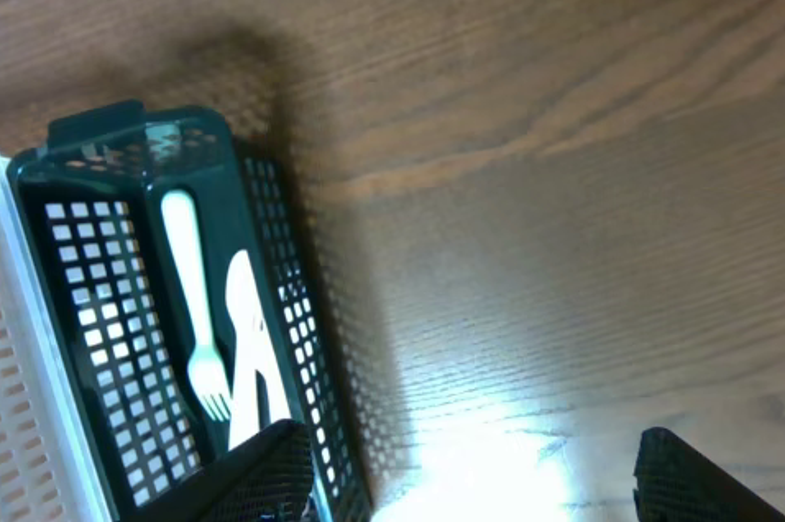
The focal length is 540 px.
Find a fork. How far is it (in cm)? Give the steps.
Location: (206, 371)
Endpoints: (172, 191), (215, 420)
Apparent size = √((215 - 172)² + (420 - 191)²) = 233 px
True size ≈ 15.6 cm
Depth = focal length · true size / apparent size = 540 · 15.6 / 233 = 36.2 cm
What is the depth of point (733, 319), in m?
0.33
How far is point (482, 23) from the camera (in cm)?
32.2
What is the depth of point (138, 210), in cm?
34.9
